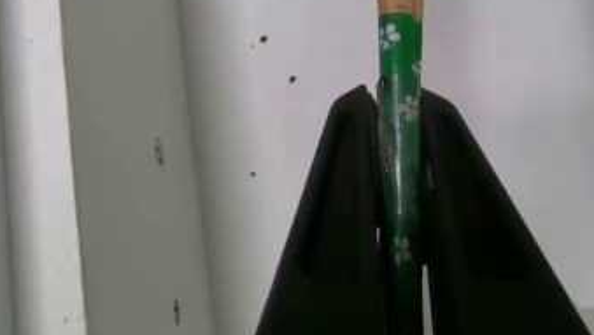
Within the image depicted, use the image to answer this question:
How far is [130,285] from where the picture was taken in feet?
0.59

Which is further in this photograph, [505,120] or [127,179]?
[505,120]

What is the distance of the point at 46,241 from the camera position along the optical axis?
150 mm

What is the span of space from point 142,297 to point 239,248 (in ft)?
0.30

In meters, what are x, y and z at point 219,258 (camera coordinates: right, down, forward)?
(-0.036, 0.043, 0.281)

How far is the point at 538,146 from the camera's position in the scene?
0.26 m

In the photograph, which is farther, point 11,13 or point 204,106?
point 204,106

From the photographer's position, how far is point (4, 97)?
152mm

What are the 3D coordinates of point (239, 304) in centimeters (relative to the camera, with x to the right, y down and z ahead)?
(-2.6, 6.4, 27.8)

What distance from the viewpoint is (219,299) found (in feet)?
0.92

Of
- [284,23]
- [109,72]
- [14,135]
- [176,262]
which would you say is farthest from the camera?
[284,23]

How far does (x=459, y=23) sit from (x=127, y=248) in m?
0.19

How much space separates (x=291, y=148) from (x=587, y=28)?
157mm

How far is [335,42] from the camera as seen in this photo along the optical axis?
28.1 cm

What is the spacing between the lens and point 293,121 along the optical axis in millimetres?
281

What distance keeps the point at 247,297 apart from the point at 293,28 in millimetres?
132

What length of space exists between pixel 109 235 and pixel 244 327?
4.84 inches

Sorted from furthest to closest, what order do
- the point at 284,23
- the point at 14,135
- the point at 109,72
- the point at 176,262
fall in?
the point at 284,23
the point at 176,262
the point at 109,72
the point at 14,135

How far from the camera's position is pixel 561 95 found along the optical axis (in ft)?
0.87

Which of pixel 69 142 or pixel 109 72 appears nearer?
pixel 69 142

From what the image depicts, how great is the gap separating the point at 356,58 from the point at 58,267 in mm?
174

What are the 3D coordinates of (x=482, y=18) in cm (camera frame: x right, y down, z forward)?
(9.2, -7.3, 27.2)

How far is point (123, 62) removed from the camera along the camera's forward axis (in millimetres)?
202
